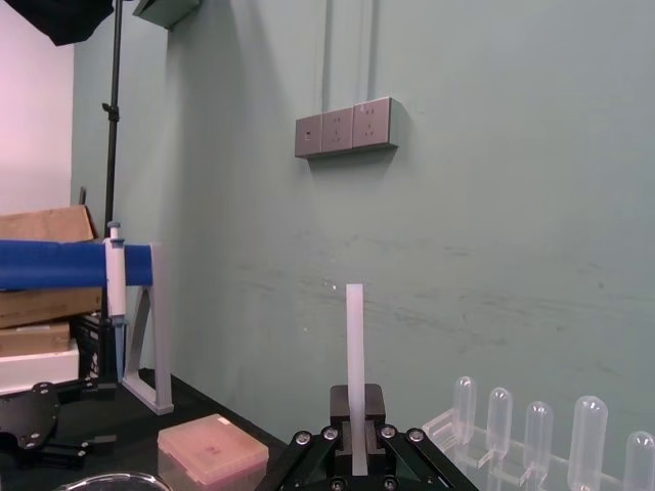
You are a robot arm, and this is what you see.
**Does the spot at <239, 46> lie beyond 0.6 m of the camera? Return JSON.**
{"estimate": true}

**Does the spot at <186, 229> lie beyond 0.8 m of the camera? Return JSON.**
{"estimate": true}

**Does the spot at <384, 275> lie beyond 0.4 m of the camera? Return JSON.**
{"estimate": true}

